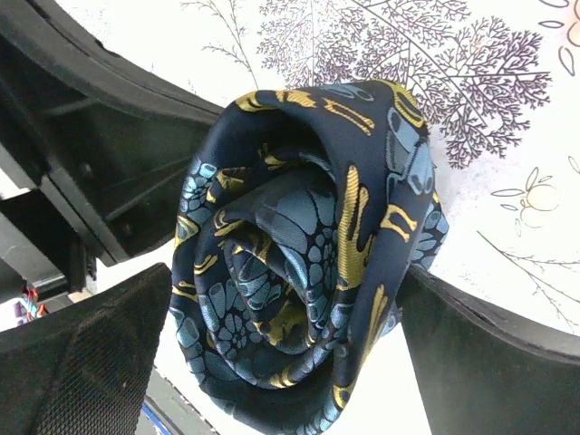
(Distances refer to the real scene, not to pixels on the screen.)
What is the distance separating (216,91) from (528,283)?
0.546ft

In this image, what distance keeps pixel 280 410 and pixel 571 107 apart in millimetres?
135

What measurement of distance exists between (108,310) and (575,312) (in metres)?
0.156

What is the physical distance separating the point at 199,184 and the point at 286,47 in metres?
0.087

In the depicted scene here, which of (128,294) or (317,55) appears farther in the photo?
(317,55)

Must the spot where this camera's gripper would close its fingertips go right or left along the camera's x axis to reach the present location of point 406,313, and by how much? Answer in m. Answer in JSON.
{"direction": "right", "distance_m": 0.043}

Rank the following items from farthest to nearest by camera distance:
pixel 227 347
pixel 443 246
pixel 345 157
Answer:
pixel 443 246
pixel 227 347
pixel 345 157

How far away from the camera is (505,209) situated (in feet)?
0.476

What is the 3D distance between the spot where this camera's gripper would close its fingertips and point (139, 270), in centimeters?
19.2

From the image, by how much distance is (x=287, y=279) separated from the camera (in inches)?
4.51

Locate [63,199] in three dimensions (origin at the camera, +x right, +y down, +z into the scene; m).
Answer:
(-0.071, -0.006, 0.122)

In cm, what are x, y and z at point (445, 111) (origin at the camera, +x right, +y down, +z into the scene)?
(5.8, -4.0, 14.7)

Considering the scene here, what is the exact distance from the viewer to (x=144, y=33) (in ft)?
0.719

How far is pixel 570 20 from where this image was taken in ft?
0.394

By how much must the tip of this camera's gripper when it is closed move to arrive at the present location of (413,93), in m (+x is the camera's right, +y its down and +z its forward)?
(0.050, -0.067, 0.002)

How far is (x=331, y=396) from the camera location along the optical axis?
10.9 cm

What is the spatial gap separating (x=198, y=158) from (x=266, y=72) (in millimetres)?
82

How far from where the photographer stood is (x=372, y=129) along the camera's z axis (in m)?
0.110

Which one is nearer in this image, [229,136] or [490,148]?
[229,136]

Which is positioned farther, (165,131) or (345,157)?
(165,131)

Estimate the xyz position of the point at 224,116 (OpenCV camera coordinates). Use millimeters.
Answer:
(-19, -29, 114)

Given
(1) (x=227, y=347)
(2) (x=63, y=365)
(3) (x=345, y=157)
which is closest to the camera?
(2) (x=63, y=365)

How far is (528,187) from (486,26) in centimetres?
5.7

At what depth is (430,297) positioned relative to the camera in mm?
113

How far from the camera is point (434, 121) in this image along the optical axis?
0.150m

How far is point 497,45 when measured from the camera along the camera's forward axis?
0.433 ft

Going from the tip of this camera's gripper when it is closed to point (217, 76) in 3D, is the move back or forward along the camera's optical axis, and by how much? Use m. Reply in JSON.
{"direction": "forward", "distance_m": 0.051}
